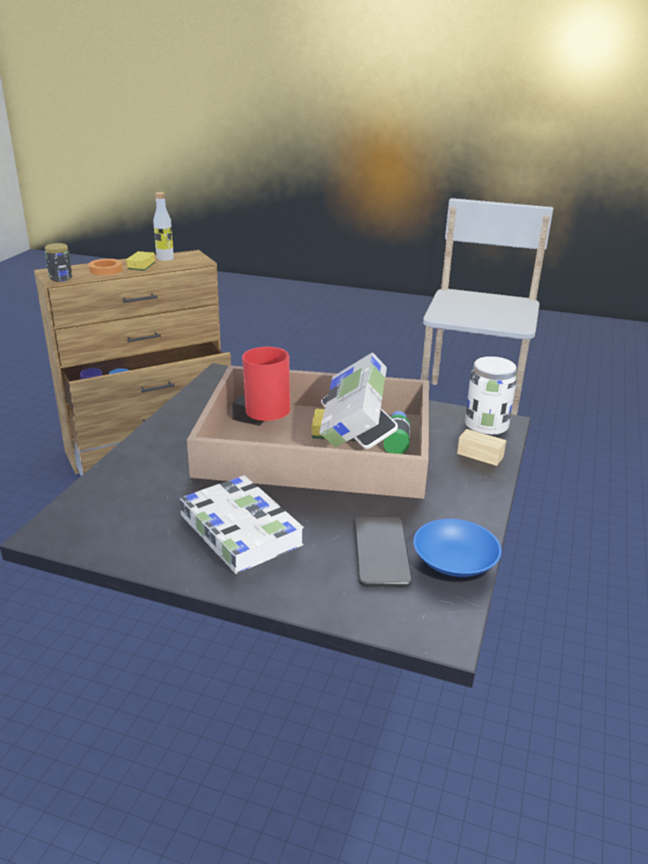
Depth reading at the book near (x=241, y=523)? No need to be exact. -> 112 cm
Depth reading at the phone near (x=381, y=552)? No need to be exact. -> 111 cm
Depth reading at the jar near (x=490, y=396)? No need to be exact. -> 140 cm
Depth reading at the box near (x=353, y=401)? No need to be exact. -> 127 cm
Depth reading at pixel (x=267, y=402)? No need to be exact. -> 137 cm
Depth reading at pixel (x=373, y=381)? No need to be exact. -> 131 cm
